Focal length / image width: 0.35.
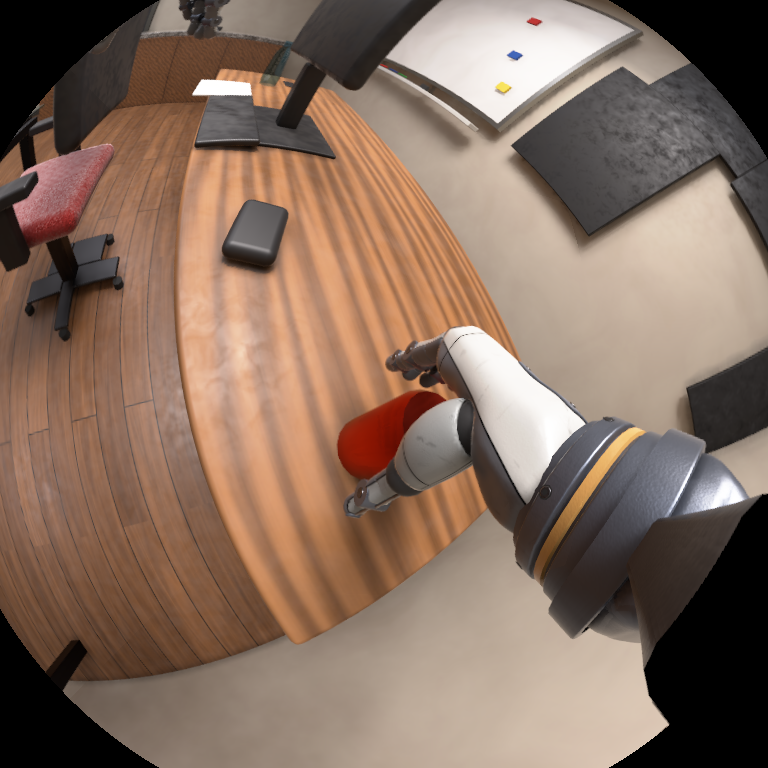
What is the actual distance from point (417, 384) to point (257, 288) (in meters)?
0.27

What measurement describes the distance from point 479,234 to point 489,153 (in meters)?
0.50

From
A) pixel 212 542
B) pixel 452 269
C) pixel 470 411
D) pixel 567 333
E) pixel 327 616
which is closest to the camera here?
pixel 470 411

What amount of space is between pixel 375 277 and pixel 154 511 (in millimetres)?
993

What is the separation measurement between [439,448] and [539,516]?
4.8 centimetres

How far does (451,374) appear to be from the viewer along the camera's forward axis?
11.7 cm

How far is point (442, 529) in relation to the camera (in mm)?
338

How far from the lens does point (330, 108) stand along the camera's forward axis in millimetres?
713

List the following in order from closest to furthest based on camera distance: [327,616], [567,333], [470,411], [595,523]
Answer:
[595,523] < [470,411] < [327,616] < [567,333]

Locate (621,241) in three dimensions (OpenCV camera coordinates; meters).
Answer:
(0.973, -0.584, 0.678)

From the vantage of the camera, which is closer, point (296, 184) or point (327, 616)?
point (327, 616)

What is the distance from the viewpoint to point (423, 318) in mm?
466

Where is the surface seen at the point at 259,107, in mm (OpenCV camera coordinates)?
(-387, -859, 444)

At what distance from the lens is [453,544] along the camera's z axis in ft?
3.50

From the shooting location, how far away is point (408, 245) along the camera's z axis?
1.747 feet

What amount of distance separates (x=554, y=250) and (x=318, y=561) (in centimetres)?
134.1

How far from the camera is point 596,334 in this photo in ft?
2.89

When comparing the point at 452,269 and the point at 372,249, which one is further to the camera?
the point at 452,269

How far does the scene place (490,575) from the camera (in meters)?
0.73

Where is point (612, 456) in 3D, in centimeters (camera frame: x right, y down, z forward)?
(5.6, 1.8, 4.7)

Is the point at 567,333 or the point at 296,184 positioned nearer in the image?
the point at 296,184

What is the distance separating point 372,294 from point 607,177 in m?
1.16

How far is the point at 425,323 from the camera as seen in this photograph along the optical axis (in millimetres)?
464
